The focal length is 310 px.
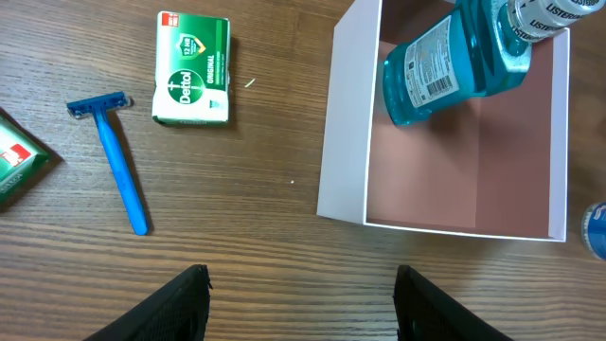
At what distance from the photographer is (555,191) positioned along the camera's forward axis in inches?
10.59

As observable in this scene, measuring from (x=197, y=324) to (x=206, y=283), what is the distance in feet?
0.039

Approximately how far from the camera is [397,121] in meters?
0.313

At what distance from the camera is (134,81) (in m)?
0.254

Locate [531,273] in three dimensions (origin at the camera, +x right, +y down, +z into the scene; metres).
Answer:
(0.270, 0.120, 0.360)

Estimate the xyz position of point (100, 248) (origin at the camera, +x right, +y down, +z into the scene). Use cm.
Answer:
(-15.8, 6.0, 23.8)

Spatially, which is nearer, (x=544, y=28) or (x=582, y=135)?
(x=544, y=28)

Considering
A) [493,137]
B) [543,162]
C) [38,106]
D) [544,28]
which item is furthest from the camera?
[493,137]

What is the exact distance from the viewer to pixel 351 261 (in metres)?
0.296

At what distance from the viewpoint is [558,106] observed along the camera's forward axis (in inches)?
10.76

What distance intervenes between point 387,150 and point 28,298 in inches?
12.71

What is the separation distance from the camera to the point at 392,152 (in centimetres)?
31.7

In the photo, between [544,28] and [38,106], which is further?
[38,106]

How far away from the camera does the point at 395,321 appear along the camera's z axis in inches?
12.00

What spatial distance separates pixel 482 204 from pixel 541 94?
12.3 centimetres

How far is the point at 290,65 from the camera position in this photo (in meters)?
0.294

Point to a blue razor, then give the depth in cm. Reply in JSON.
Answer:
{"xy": [118, 165], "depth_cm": 23.2}

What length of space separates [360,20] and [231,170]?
0.164 meters

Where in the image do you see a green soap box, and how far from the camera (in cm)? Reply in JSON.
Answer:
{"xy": [191, 68], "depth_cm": 24.0}
